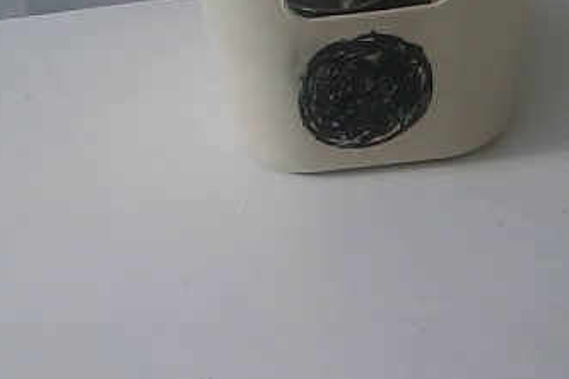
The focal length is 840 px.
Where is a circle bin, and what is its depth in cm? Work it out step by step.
Position in the image: (381, 84)
Endpoints: (205, 22), (523, 22)
Apparent span = 523 - 205 = 318 px
Physical span ≈ 14.4 cm
Distance = focal length * physical span / apparent span = 840 * 14.4 / 318 = 38.0 cm
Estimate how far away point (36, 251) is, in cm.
41.4
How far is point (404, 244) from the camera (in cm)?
38.6
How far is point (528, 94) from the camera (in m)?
0.49
